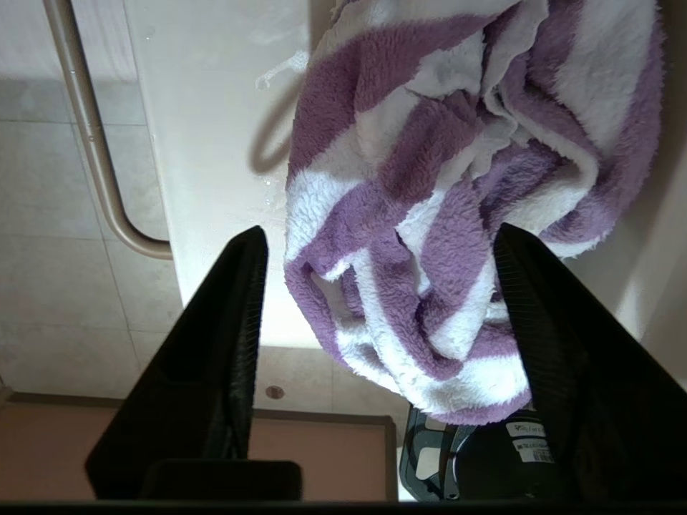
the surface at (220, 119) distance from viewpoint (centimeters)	23.4
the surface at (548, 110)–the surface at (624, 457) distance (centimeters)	13.6
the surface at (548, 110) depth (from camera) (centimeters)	17.3
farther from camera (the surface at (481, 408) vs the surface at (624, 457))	surface at (481, 408)
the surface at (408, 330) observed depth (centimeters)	20.1
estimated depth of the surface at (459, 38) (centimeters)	16.5
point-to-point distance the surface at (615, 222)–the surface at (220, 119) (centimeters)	18.5
